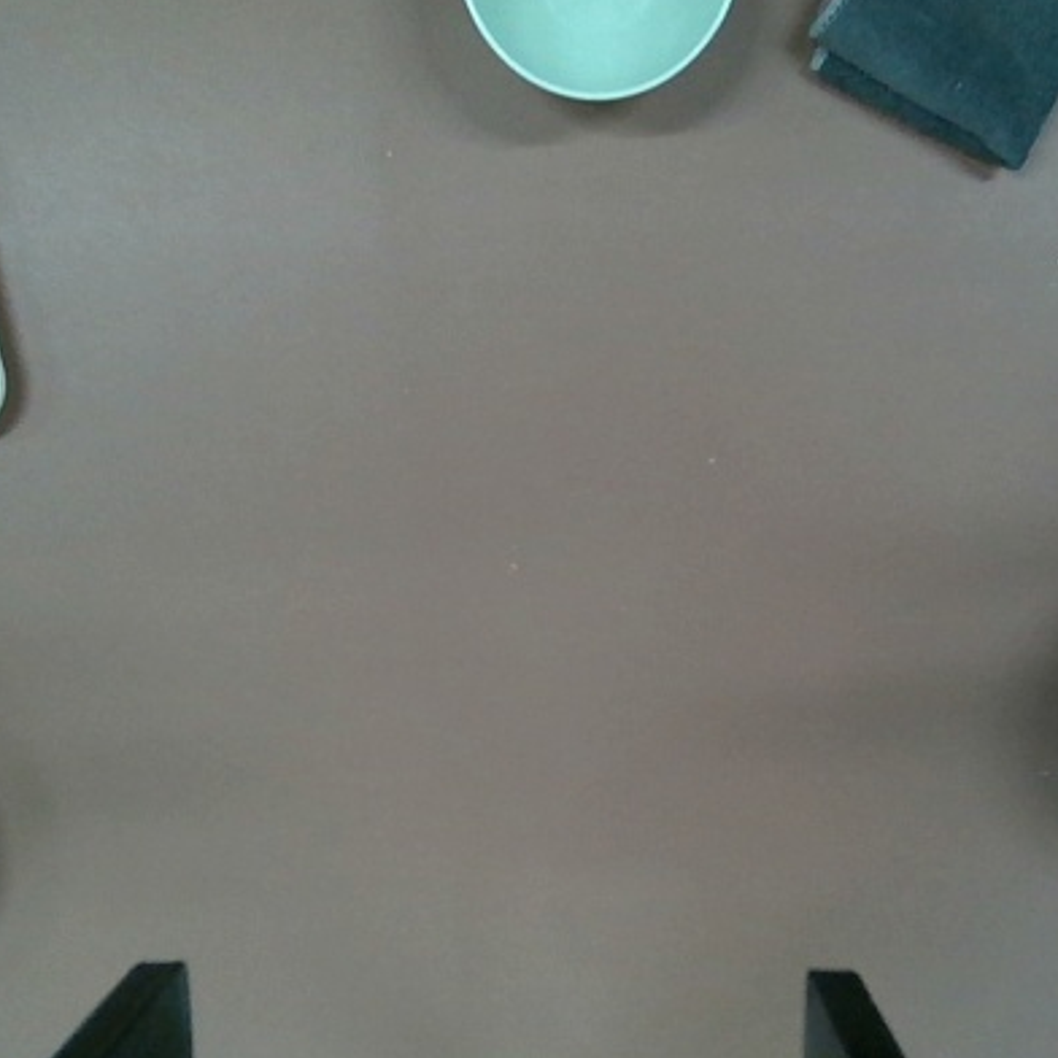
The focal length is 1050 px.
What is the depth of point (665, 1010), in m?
0.633
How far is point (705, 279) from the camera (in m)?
0.512
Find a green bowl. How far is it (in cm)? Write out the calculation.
Location: (597, 31)
Edges: (481, 31), (716, 31)
Span in pixels = 716 - 481 = 235 px
True span ≈ 10.1 cm
Depth = focal length · true span / span in pixels = 1050 · 10.1 / 235 = 45.1 cm
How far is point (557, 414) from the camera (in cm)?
53.2
